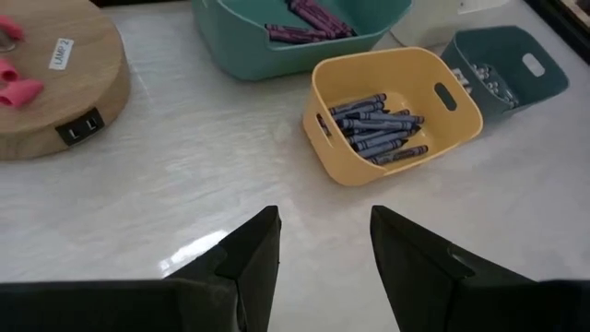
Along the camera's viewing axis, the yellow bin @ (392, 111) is 32.8 cm out.
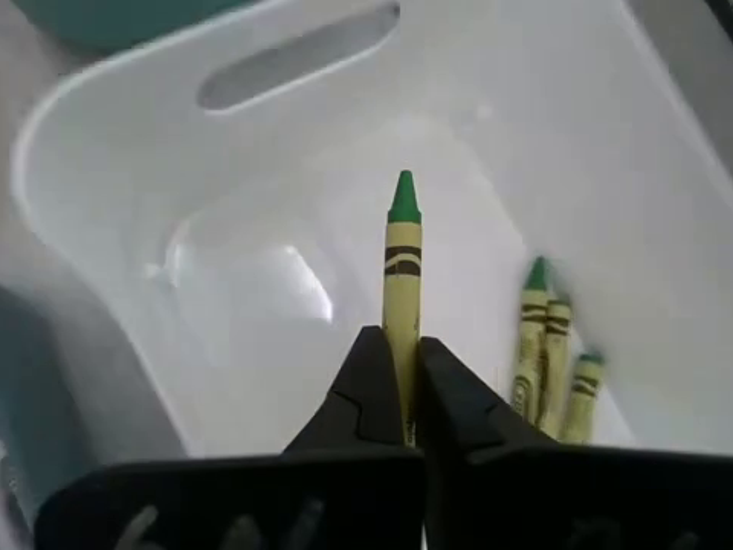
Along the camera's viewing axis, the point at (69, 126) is 9.7 cm out.
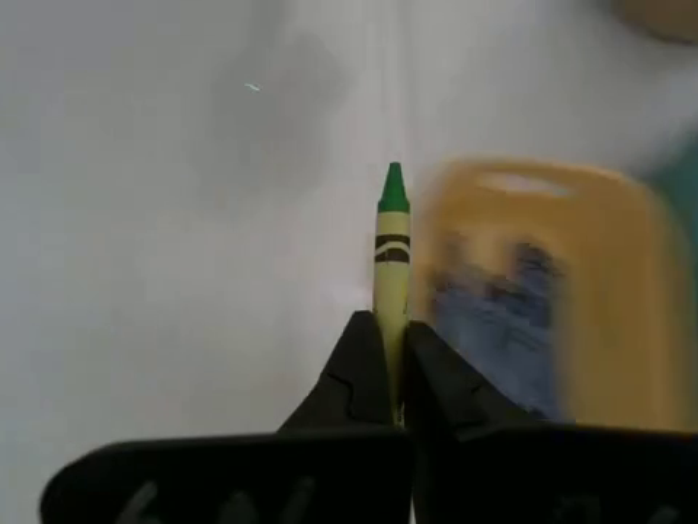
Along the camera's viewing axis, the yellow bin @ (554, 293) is 23.0 cm out.
